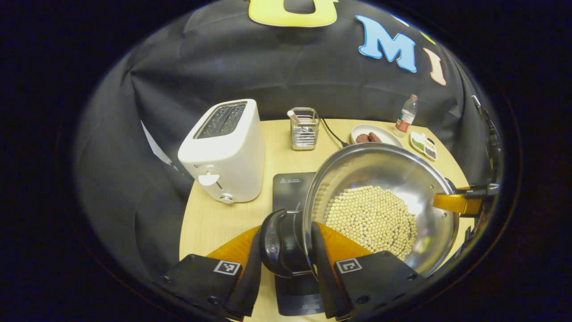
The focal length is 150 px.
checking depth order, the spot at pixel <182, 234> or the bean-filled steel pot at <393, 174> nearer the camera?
The bean-filled steel pot at <393, 174> is in front.
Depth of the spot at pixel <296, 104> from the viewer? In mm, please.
Depth: 513 mm.
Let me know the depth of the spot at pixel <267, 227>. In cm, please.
12.0 cm or so.
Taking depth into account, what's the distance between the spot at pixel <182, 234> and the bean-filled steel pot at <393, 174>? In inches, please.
approx 20.0 in
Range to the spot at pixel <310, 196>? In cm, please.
About 14.7 cm from the camera.
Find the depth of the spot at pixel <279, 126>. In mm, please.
It's about 532 mm away.
